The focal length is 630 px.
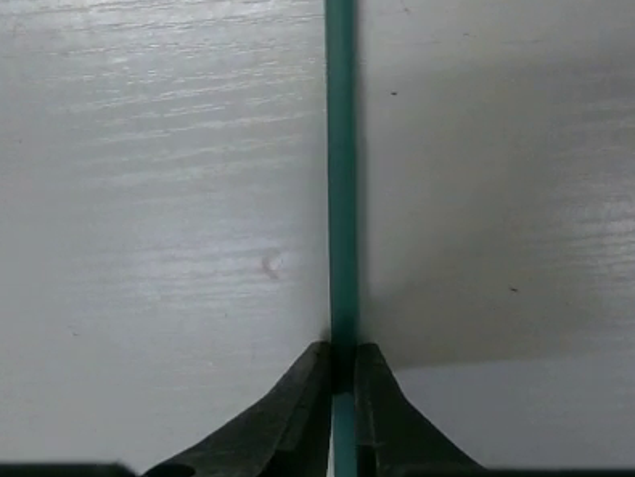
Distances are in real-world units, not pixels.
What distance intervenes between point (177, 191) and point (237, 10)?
0.039 metres

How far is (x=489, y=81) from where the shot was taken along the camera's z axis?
0.382ft

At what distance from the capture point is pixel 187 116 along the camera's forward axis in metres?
0.129

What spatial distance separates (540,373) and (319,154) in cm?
7.2

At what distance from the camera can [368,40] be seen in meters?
0.117

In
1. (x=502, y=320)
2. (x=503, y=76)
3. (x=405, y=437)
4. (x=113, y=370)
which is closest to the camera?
(x=405, y=437)

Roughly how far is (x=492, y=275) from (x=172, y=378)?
8.2 centimetres

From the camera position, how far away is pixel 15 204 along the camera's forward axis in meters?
0.144

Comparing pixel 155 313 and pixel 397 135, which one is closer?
pixel 397 135

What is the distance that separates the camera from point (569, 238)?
12.7cm

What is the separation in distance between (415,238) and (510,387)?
45mm

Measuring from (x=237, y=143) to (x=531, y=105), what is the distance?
0.189 ft

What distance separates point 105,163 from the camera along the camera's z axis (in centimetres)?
13.6

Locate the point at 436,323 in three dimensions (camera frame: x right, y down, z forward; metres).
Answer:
(0.027, 0.019, 0.140)

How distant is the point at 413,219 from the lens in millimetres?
130

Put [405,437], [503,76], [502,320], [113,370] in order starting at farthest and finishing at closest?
1. [113,370]
2. [502,320]
3. [503,76]
4. [405,437]

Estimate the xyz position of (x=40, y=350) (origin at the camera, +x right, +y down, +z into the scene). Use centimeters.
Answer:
(-6.9, 2.8, 16.1)

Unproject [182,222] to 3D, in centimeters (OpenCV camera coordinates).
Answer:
(-2.9, -0.3, 13.9)

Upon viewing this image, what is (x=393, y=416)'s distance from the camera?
0.311 feet

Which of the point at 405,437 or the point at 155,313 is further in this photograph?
the point at 155,313

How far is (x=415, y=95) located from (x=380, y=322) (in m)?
0.051

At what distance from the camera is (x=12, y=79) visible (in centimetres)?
13.1

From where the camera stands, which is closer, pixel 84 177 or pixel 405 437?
pixel 405 437
